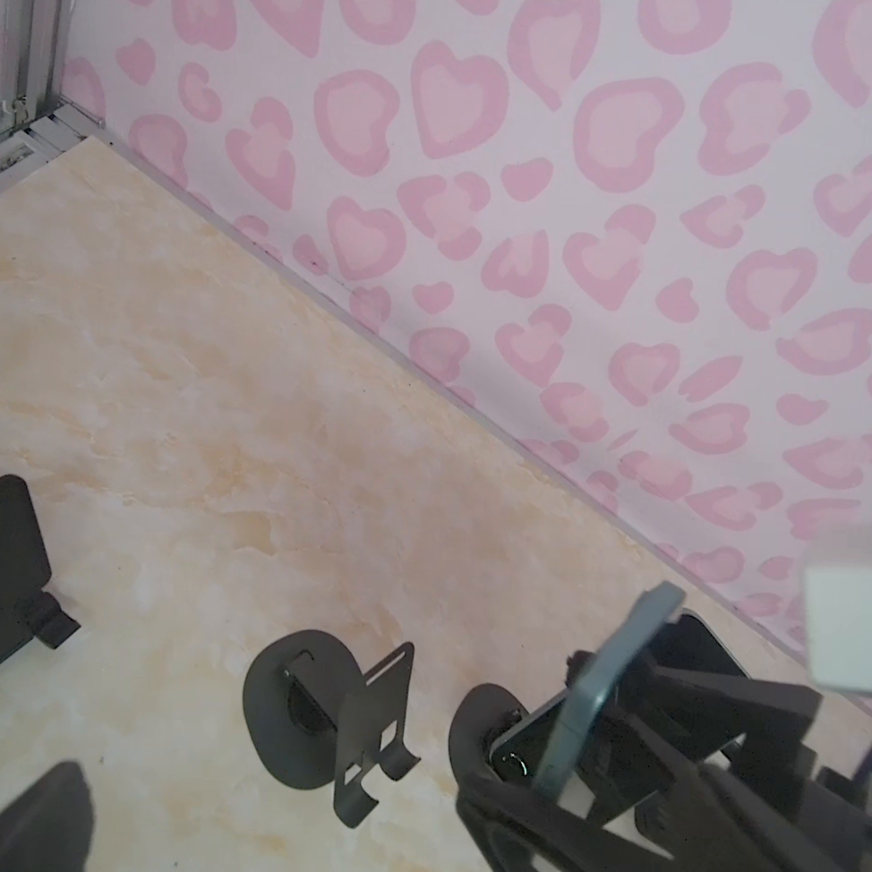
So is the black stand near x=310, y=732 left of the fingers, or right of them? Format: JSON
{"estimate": "left"}
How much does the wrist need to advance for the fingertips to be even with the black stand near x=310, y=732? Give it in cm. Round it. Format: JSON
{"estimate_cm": 19}
